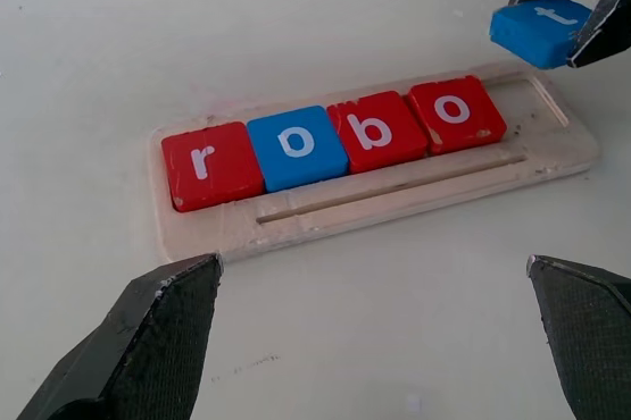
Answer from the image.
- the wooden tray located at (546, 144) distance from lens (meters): 0.182
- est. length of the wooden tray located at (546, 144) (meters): 0.174
